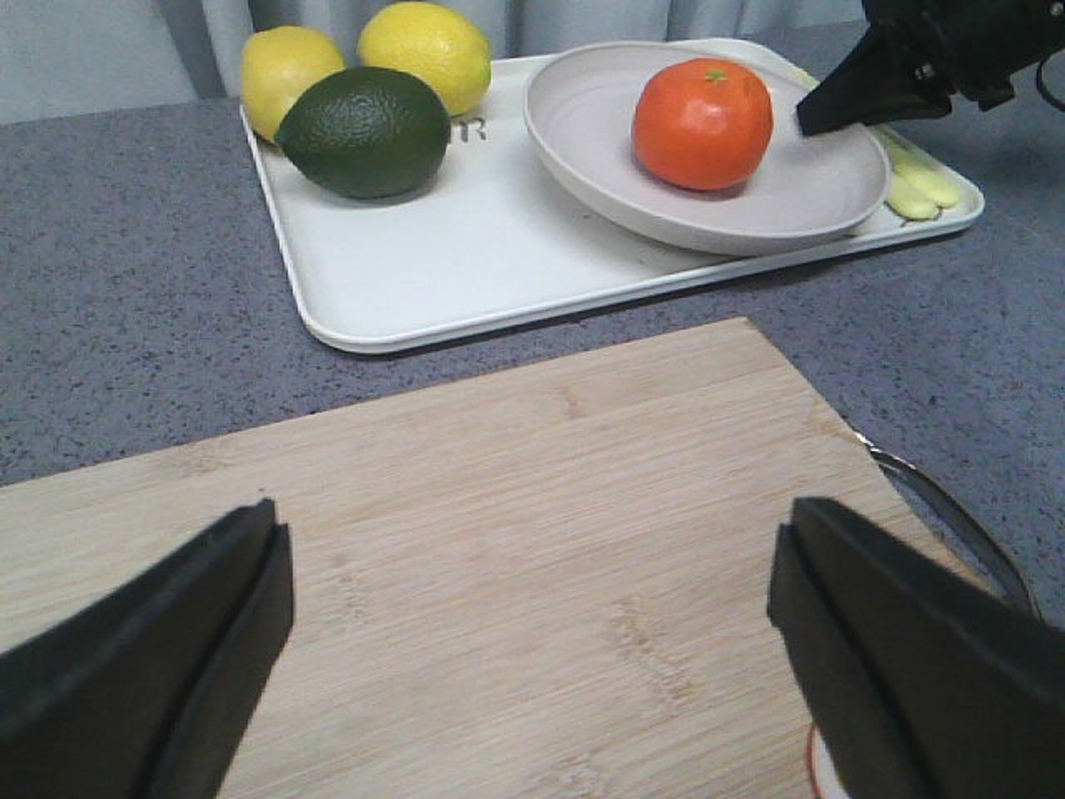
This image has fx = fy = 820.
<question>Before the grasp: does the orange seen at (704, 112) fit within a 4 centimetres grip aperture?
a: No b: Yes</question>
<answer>a</answer>
